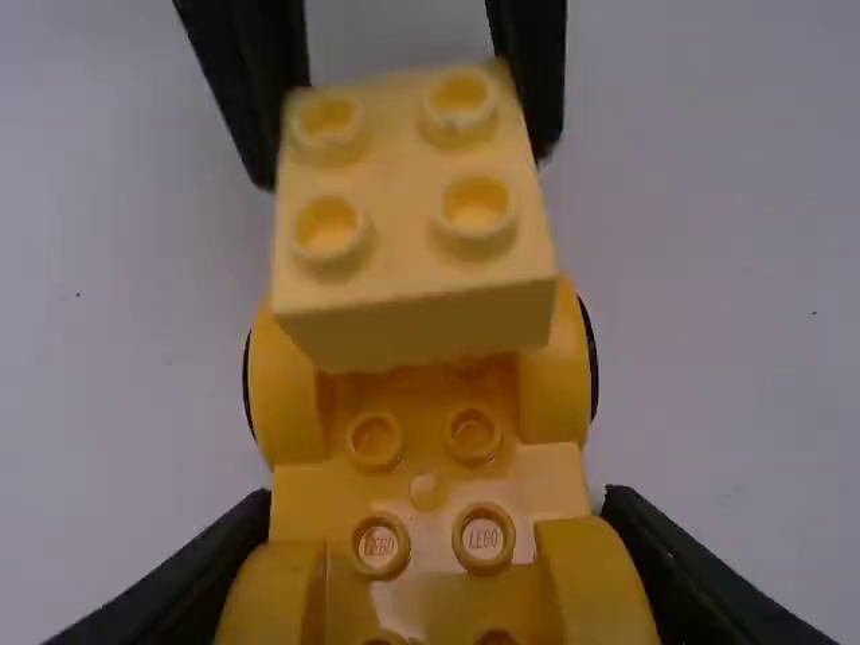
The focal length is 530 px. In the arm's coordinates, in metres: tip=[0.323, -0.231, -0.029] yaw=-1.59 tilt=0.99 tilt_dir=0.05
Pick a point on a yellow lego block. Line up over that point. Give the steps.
Yellow lego block: pixel (413, 258)
Where the gripper would land: (444, 518)
Gap right in the picture ≈ 0.002 m
Gap up in the picture ≈ 0.018 m
Picture right, in the arm's axes = (cos(yaw), sin(yaw)) = (cos(-1.59), sin(-1.59)) = (-0.019, -1.000)
Picture up, in the arm's axes = (-sin(yaw), cos(yaw)) = (1.000, -0.019)
Move = gap right × picture right + gap up × picture up = 0.002 × (-0.019, -1.000) + 0.018 × (1.000, -0.019) = (0.018, -0.002) m
Target = tip + move = (0.323, -0.231) + (0.018, -0.002) = (0.341, -0.233) m
Distance to move = √(0.018² + (-0.002)²) = 0.018 m
Already lined up (within 0.02 m)? 0.018 < 0.02, so yes
